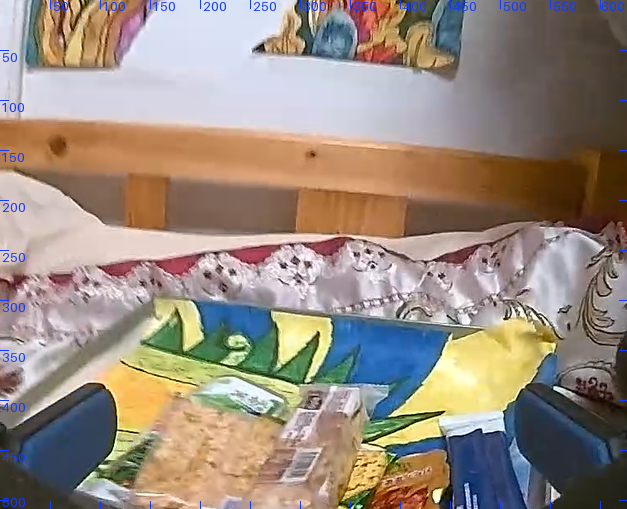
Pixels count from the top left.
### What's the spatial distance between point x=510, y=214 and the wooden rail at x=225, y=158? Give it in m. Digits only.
0.322

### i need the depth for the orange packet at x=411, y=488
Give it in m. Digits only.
0.334

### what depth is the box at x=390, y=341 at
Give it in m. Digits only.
0.497

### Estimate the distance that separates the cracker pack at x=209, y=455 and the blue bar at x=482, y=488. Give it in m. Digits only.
0.157

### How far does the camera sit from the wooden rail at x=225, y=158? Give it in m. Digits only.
0.656

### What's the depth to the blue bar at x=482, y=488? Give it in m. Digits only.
0.316

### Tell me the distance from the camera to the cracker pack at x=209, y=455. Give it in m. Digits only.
0.346

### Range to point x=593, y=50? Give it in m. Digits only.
0.676

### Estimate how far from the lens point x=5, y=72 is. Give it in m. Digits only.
0.686

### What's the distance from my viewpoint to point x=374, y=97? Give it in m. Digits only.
0.701

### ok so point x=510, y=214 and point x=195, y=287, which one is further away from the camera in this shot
point x=510, y=214

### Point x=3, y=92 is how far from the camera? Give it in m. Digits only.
0.693

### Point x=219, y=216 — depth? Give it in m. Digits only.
0.672

